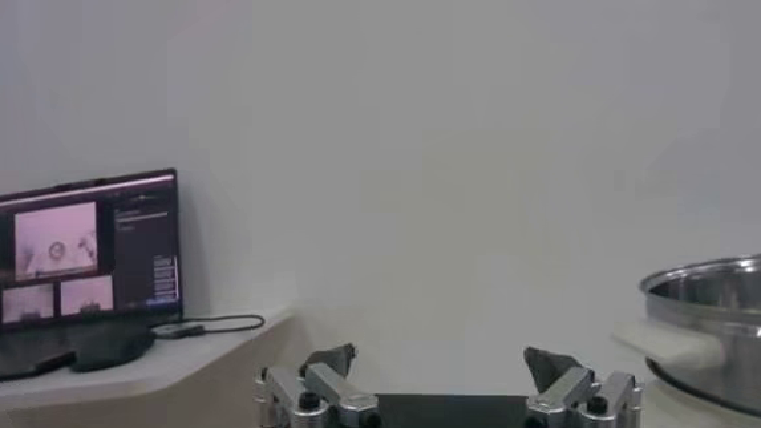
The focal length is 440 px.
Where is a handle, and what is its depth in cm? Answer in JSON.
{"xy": [677, 347], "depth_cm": 31.8}
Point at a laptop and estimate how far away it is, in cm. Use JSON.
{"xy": [86, 233], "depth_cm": 72.8}
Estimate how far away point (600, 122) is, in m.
0.665
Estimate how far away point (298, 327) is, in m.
0.737
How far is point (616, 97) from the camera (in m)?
0.661
